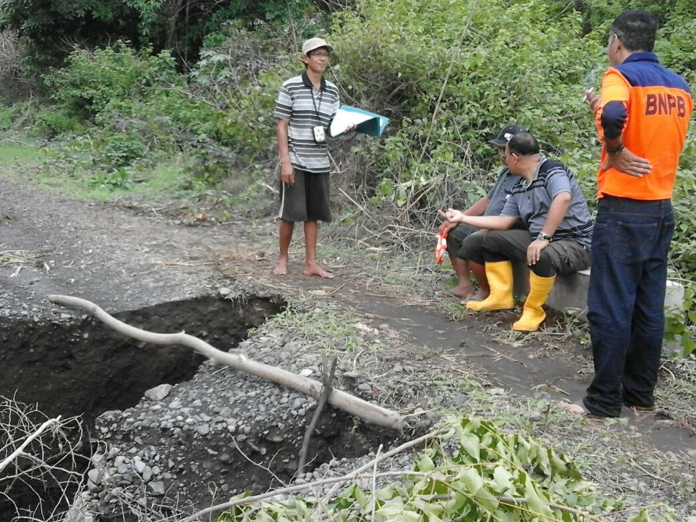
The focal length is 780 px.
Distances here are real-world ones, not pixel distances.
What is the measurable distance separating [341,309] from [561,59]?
4279 mm

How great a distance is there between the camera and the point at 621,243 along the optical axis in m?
3.54

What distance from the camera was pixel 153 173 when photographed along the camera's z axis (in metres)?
9.86

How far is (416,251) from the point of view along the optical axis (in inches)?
260

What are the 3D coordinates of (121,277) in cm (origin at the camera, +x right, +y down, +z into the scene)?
(-173, 13, 584)

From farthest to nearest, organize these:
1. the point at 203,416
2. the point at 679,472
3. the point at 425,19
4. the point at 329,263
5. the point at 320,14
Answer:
the point at 320,14 → the point at 425,19 → the point at 329,263 → the point at 203,416 → the point at 679,472

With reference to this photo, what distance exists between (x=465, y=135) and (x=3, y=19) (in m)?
11.6

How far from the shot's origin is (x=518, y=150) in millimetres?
4846

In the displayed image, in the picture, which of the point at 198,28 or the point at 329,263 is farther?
the point at 198,28

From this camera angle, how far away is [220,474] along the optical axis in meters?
3.84

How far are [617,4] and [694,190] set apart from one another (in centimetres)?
632

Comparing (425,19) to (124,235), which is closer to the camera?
(124,235)

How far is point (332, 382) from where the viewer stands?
3813 millimetres

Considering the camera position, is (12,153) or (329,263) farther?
(12,153)

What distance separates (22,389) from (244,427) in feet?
6.53

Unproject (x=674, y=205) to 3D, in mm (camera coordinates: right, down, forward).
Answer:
(2283, -387, 5663)

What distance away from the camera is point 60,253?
6429 mm

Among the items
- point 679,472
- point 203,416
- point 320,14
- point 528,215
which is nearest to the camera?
point 679,472

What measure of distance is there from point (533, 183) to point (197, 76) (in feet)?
25.0

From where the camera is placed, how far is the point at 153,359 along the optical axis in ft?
16.9

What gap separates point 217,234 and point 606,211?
4.49 m

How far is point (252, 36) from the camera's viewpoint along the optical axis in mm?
11626

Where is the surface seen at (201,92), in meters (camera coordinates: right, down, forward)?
(-2.10, -2.42, 11.14)
